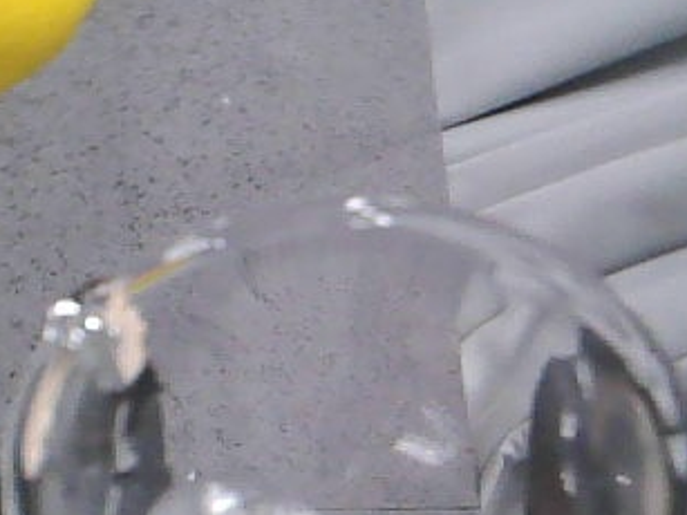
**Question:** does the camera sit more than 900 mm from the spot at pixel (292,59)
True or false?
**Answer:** false

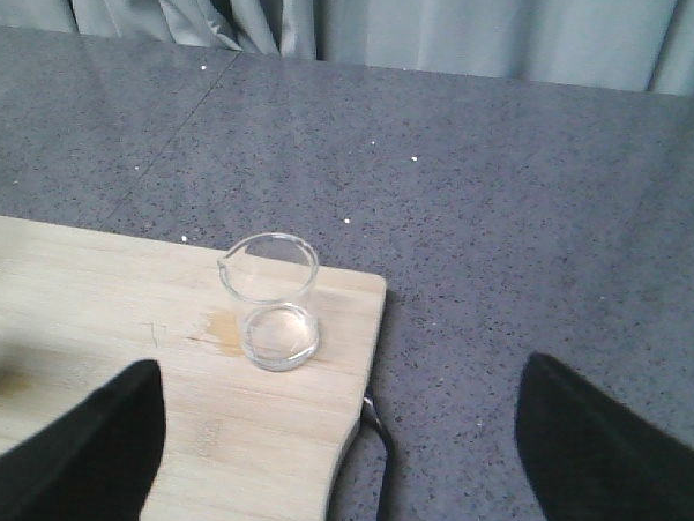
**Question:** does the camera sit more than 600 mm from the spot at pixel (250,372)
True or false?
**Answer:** false

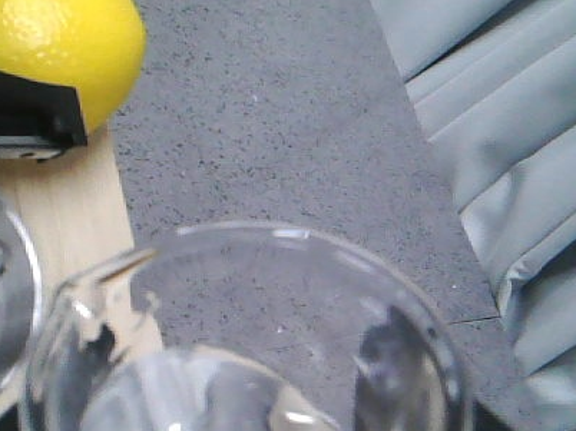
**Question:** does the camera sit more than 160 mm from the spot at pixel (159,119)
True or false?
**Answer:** true

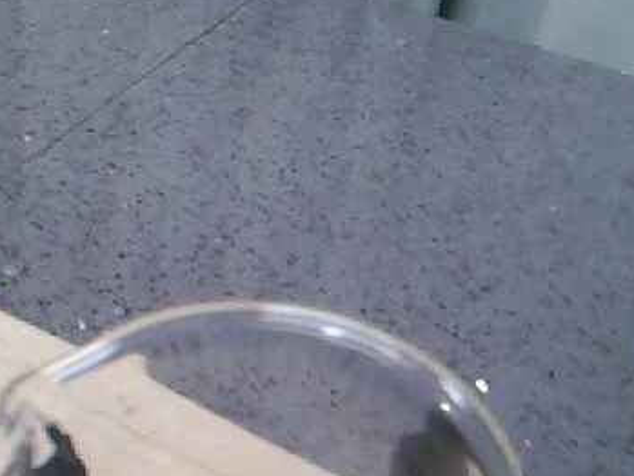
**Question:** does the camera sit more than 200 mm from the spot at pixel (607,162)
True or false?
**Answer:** true

